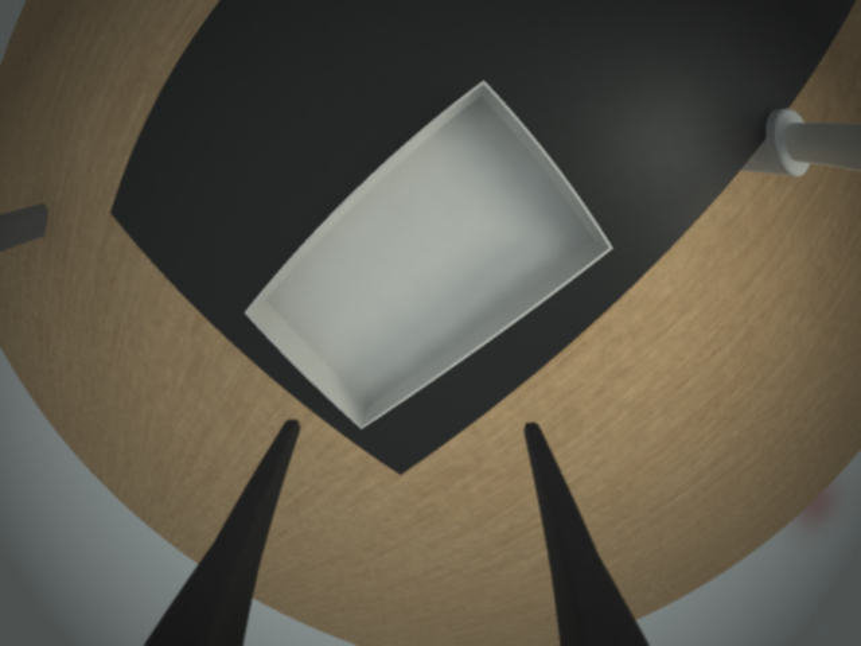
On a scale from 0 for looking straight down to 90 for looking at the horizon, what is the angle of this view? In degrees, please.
23°.
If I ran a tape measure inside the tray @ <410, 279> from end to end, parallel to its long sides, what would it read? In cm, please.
33.2 cm.
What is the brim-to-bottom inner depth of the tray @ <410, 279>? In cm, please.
4.3 cm.
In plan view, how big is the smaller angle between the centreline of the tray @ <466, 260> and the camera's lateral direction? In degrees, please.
41°.
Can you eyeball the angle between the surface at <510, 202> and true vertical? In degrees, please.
90°.
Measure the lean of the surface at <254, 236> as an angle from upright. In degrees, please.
90°.
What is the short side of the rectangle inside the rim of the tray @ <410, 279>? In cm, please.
18.6 cm.
